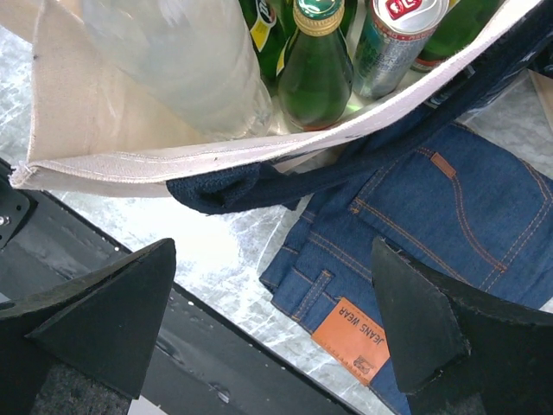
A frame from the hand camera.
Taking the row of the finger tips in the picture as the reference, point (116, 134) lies above it.
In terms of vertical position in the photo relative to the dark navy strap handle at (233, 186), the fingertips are further down.
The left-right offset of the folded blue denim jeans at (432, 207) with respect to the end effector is 15 cm to the right.
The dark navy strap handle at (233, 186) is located 3 cm from the end effector's fingertips.
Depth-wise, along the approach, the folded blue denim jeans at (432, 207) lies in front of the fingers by 13 cm.
